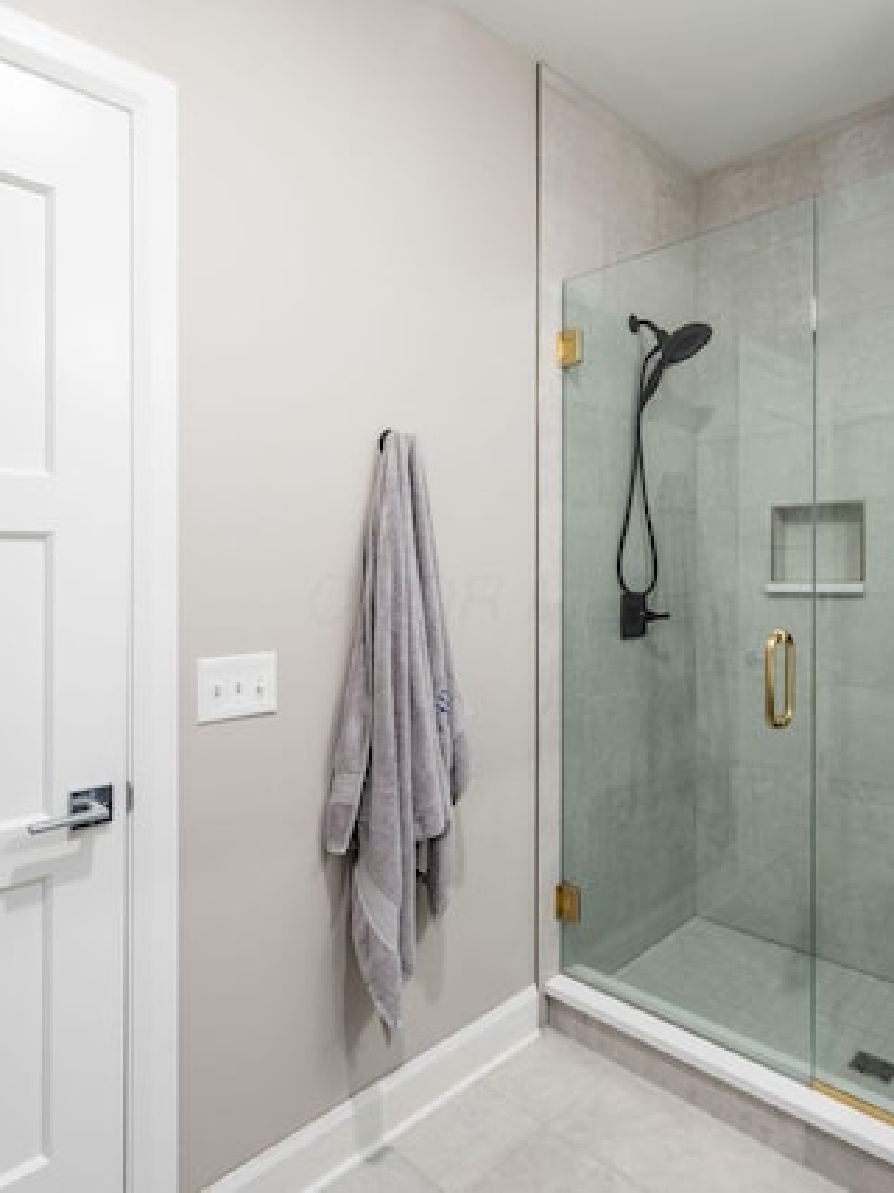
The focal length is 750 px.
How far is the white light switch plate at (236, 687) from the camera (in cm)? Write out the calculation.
Edges: (195, 687), (278, 687)
Real span ≈ 15.4 cm
Span in pixels = 278 - 195 = 83 px
Distance = focal length × real span / span in pixels = 750 × 15.4 / 83 = 139.2 cm
